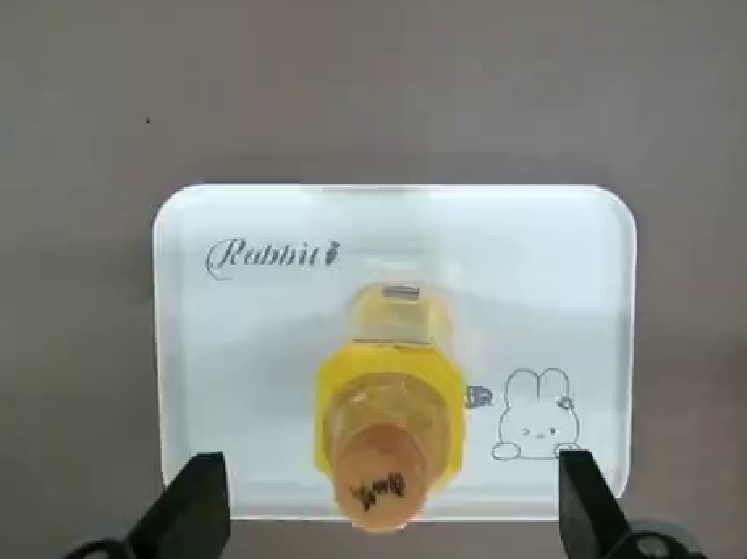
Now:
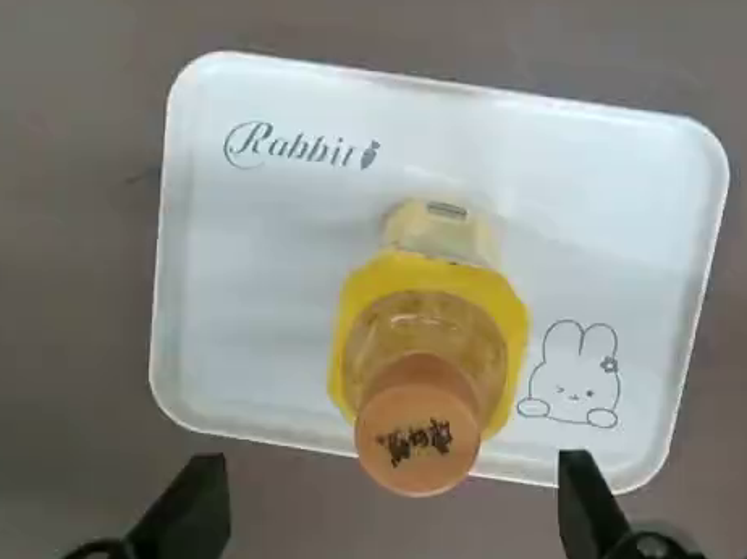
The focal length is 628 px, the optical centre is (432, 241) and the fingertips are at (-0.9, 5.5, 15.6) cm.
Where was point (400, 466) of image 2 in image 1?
[370, 510]
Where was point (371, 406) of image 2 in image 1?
[344, 465]
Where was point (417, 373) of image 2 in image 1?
[377, 439]
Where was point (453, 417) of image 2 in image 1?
[405, 470]
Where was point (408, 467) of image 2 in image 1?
[375, 510]
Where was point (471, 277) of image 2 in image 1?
[414, 357]
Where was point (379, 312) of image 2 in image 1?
[345, 394]
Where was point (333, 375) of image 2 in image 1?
[317, 444]
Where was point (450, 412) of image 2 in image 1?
[402, 466]
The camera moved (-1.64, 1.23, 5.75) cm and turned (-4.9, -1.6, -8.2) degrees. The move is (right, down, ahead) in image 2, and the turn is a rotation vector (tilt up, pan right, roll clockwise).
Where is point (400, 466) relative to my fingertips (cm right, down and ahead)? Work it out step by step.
Match in image 1: (370, 510)
Lens distortion: small
With the camera's turn undone = (370, 510) rotated by (4.9, 1.6, 8.2) degrees = (357, 438)
Disparity in x = 357 - 400 = -43 px
Pixels from centre = 357 - 432 = -75 px
Depth = (focal length * move right - pixels from centre * move ahead) / disparity = (628 * (-1.64) - (-75) * 5.75) / (-43) = (-1029.92 - (-431.25)) / (-43) = -598.67 / (-43) = 13.9 cm
Right of the camera = (x - centre x) * depth / focal length = (400 - 432) * 13.9 / 628 = -0.7 cm
Down from the camera = (y - centre y) * depth / focal length = (466 - 241) * 13.9 / 628 = 5.0 cm
From the fingertips = (right, down, depth) - fingertips = (-0.7, 5.0, 13.9) - (-0.9, 5.5, 15.6) = (0.2, -0.5, -1.7) cm
Is that point where the fingertips would close? yes
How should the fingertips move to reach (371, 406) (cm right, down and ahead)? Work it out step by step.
Match in image 1: (344, 465)
Lens distortion: small
With the camera's turn undone = (344, 465) rotated by (4.9, 1.6, 8.2) degrees = (337, 392)
Disparity in x = 337 - 371 = -34 px
Pixels from centre = 337 - 432 = -95 px
Depth = (focal length * move right - pixels from centre * move ahead) / disparity = (628 * (-1.64) - (-95) * 5.75) / (-34) = (-1029.92 - (-546.25)) / (-34) = -483.67 / (-34) = 14.2 cm
Right of the camera = (x - centre x) * depth / focal length = (371 - 432) * 14.2 / 628 = -1.4 cm
Down from the camera = (y - centre y) * depth / focal length = (406 - 241) * 14.2 / 628 = 3.7 cm
From the fingertips = (right, down, depth) - fingertips = (-1.4, 3.7, 14.2) - (-0.9, 5.5, 15.6) = (-0.5, -1.8, -1.4) cm
Is that point where the fingertips would close? no
